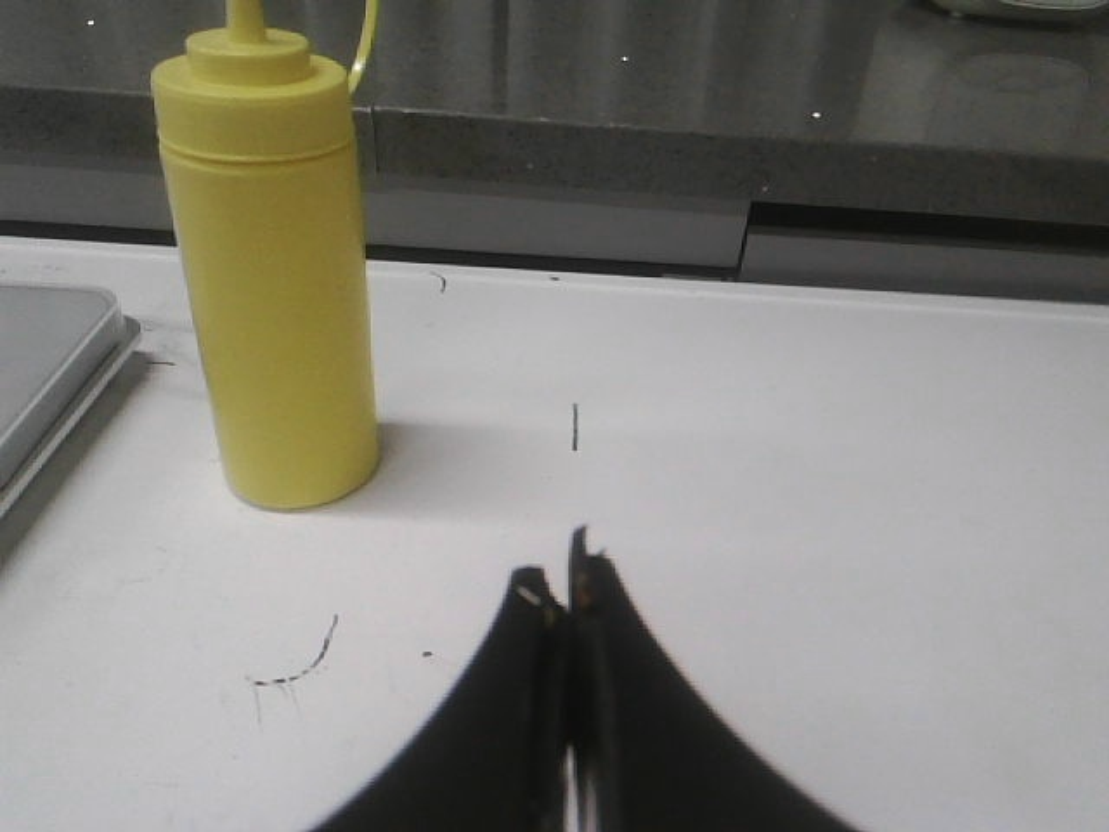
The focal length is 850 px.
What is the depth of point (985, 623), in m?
0.315
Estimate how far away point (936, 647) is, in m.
0.304
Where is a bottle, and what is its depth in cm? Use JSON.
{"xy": [279, 279], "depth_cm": 28.6}
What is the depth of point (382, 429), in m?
0.392
